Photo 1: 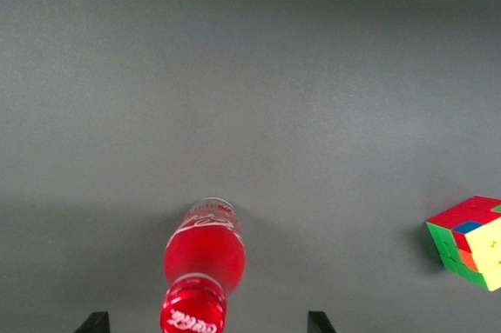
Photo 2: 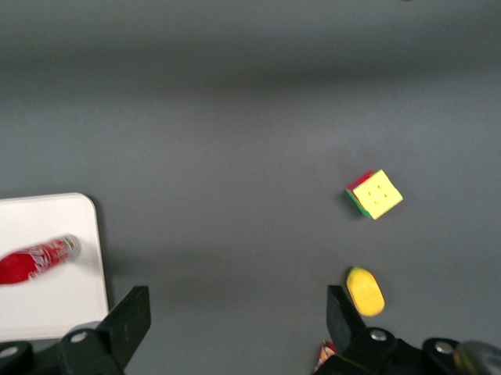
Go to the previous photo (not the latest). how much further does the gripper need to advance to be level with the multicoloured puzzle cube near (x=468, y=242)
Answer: 12.6 centimetres in the pointing direction.
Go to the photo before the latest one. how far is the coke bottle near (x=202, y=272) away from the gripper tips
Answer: 2.1 centimetres from the fingertips.
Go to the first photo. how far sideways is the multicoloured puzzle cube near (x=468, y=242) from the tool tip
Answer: Probably 21.2 centimetres right.
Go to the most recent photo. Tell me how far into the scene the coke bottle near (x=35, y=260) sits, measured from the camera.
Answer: Around 44.8 centimetres.
